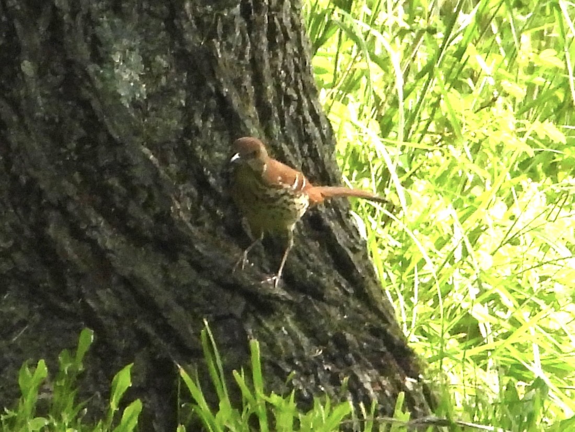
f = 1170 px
depth of the brown thrasher ... 1.25 metres
depth of the surface at 346,266 ... 1.35 metres
depth of the surface at 545,216 ... 1.77 metres
depth of the surface at 159,167 ... 1.23 metres
depth of the surface at 148,294 ... 1.25 metres
3D dist the brown thrasher at 275,194 to the surface at 346,266 ... 0.15 metres
